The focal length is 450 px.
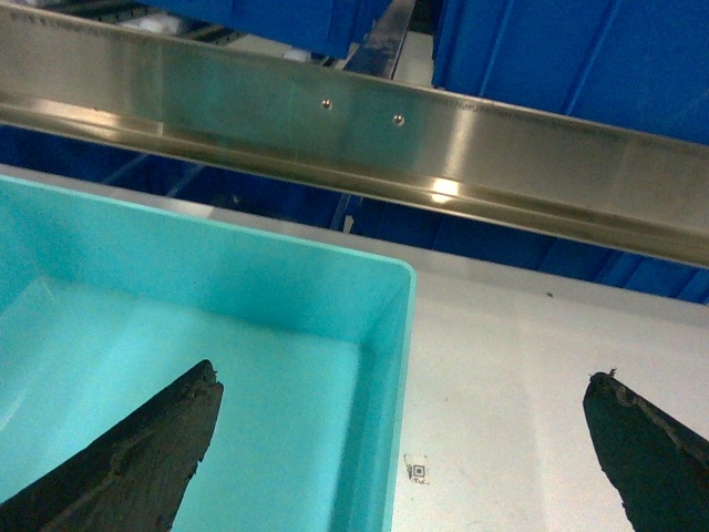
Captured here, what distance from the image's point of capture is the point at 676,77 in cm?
30.6

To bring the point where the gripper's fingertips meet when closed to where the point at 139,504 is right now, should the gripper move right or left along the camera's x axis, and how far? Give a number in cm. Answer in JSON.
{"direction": "left", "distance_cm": 4.6}

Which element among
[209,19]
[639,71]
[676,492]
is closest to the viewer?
[676,492]

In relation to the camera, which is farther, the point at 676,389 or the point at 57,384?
the point at 676,389

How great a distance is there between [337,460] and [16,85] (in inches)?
15.85

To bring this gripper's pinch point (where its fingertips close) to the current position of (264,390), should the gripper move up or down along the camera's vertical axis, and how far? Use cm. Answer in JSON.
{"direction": "down", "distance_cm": 6.2}

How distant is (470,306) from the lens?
420mm

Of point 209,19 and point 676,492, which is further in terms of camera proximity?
point 209,19

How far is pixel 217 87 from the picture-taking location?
34.5 centimetres

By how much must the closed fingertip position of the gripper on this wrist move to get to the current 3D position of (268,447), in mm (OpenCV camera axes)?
(-74, 94, 201)

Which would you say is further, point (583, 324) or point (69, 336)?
point (583, 324)

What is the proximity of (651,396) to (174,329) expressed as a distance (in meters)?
0.407

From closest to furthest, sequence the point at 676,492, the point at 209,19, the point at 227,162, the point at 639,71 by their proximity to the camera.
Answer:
the point at 676,492
the point at 639,71
the point at 227,162
the point at 209,19

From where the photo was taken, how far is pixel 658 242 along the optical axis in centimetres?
37.7

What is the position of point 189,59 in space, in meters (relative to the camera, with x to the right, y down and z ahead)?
(-0.131, -0.165, 0.334)

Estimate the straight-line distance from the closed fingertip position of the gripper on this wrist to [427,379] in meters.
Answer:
0.266

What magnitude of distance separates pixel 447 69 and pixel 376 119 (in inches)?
2.67

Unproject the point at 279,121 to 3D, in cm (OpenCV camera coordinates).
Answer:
(-6.7, -12.5, 35.7)

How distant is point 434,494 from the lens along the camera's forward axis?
0.970ft

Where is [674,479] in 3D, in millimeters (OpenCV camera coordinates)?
(53, 35, 76)

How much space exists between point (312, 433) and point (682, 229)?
0.352 meters

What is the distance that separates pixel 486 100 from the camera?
0.326m

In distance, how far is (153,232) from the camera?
0.317m

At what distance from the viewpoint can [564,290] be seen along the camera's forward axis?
1.499 feet

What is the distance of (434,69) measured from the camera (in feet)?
1.157

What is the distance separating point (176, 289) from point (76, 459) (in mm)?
306

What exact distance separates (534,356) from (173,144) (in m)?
0.367
